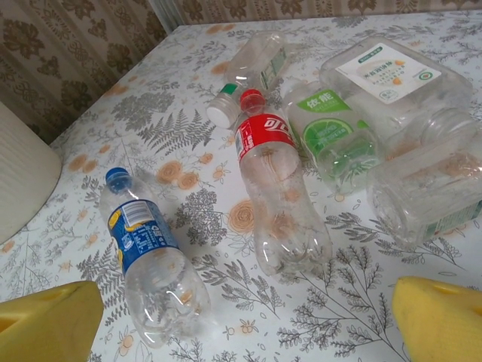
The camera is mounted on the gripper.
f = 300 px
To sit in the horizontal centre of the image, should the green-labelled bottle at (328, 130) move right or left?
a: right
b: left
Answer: b
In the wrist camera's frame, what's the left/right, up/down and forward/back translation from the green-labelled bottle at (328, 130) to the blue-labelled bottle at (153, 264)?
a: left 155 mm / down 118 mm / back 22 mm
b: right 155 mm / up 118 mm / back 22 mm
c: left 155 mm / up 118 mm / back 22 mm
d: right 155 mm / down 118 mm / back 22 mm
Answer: a
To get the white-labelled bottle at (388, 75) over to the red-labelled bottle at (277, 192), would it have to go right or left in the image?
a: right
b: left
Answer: b
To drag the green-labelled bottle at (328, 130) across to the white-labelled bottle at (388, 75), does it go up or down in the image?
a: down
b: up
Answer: b
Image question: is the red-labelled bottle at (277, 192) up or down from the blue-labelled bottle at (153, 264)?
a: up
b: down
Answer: a
